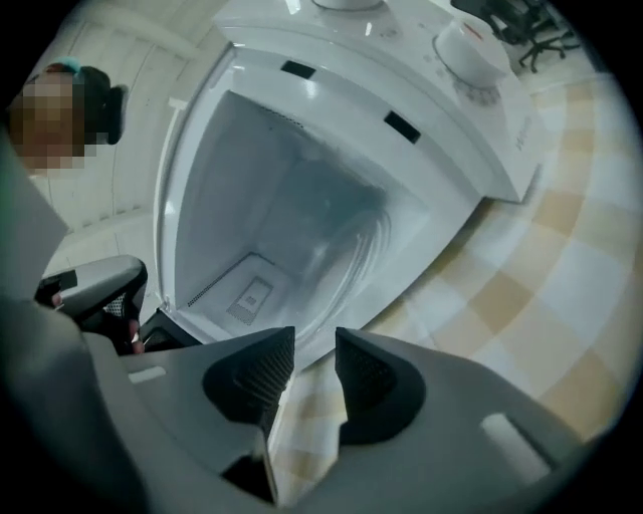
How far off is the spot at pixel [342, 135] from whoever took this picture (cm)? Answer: About 8.2 cm.
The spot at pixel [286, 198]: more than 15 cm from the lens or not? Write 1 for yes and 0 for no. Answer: 1
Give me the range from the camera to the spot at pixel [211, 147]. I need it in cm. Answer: About 10.4 cm.
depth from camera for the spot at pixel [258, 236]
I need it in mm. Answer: About 384 mm.
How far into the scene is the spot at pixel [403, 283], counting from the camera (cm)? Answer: About 11.8 cm.
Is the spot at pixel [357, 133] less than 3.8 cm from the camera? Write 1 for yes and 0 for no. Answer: 0
